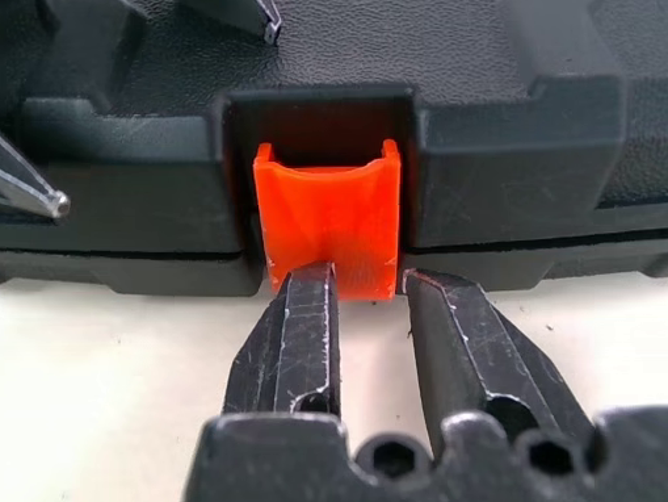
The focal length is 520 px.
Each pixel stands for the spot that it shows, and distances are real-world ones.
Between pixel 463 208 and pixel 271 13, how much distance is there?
0.053 metres

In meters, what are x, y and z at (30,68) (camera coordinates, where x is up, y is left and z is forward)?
(0.035, 0.058, 0.100)

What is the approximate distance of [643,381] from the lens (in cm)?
11.9

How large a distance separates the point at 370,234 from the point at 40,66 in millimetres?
71

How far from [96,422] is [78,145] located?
6.6cm

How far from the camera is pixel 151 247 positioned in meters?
0.107

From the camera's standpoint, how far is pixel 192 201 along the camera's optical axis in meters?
0.094

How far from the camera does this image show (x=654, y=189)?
9.8 centimetres

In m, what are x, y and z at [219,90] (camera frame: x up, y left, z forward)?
(0.030, 0.021, 0.098)

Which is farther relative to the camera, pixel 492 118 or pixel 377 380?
pixel 377 380

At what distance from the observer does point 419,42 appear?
10.1 cm

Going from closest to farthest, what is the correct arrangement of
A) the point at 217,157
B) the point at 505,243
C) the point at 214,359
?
the point at 217,157 → the point at 505,243 → the point at 214,359

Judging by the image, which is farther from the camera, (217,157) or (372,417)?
(372,417)

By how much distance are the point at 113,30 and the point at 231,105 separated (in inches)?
1.51

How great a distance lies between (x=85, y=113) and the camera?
0.091 meters

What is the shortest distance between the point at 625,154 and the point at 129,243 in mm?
95

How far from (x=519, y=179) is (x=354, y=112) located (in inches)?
1.20

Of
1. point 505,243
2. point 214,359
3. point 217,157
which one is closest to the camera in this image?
point 217,157

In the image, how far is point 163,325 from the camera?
0.133 metres

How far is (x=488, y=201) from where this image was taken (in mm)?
94

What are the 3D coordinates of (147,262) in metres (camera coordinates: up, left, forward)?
(-0.002, 0.040, 0.112)

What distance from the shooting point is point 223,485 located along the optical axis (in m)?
0.049

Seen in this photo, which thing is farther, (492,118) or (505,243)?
(505,243)
